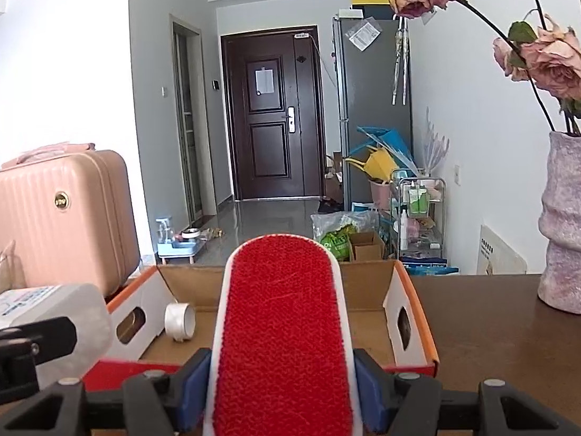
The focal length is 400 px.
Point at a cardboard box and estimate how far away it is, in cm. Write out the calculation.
Pixel: (367, 246)
Edge pixels: (350, 247), (384, 245)
Size in pixels = √((384 − 350)² + (247 − 245)²) = 34 px
Actual size ≈ 20.0 cm
Depth = focal length × actual size / size in pixels = 400 × 20.0 / 34 = 235.3 cm
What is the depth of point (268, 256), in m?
0.171
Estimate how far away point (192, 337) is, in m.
0.478
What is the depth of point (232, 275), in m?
0.162
